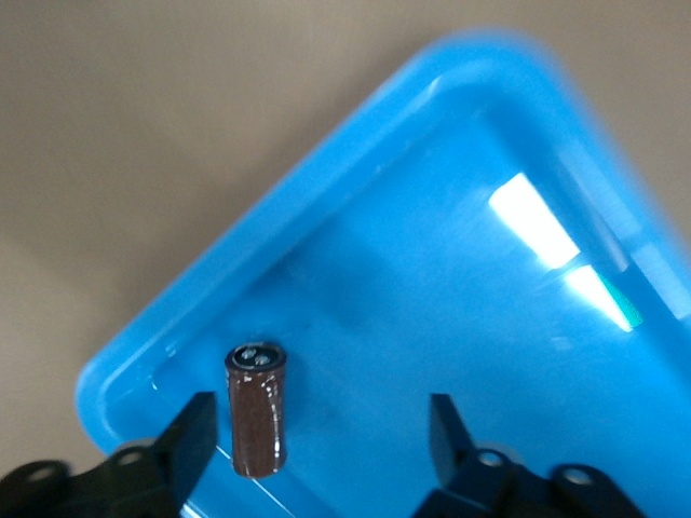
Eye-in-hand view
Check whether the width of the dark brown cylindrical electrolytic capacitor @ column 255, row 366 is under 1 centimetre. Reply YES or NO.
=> NO
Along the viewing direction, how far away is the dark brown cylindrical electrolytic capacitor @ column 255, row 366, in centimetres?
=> 19.3 centimetres
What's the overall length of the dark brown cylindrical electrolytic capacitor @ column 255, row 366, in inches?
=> 2.6 inches
